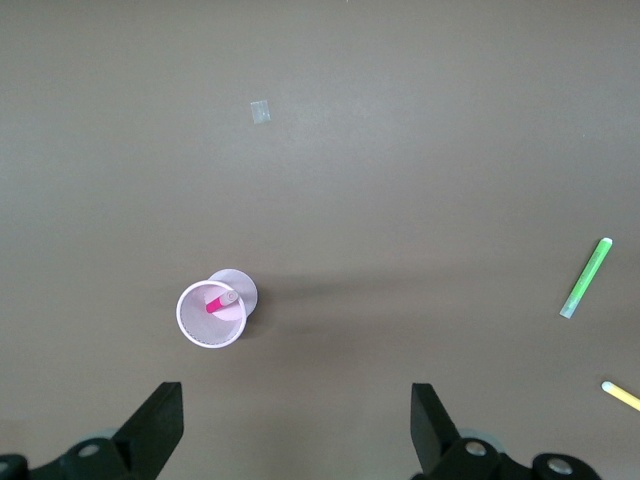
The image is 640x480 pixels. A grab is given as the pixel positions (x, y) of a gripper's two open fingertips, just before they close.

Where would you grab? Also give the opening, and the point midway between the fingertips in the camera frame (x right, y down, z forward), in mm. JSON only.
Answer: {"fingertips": [[172, 304], [230, 314]], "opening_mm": 81, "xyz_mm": [-167, 90, 534]}

